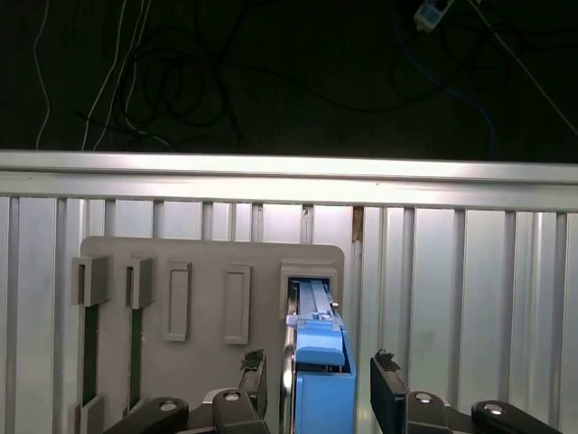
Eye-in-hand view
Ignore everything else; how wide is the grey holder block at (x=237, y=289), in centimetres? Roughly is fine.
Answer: 2 centimetres.
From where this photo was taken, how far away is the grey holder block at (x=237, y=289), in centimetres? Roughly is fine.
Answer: 27 centimetres.
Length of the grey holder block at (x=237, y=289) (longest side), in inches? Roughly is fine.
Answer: 2 inches.
